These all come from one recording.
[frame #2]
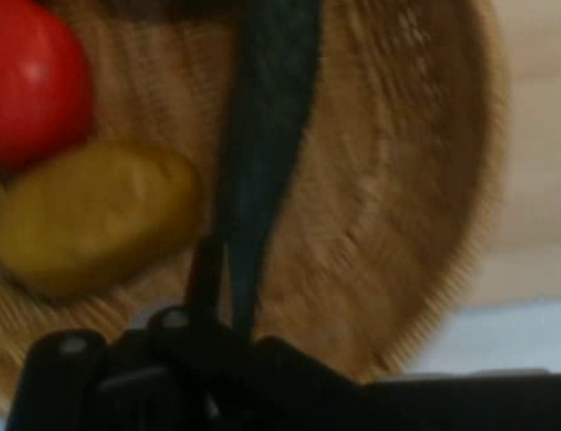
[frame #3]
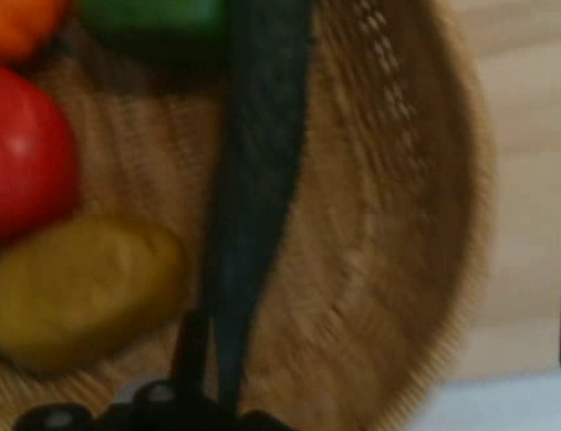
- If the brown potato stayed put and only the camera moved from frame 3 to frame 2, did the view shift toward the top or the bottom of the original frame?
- the bottom
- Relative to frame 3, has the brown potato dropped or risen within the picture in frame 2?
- risen
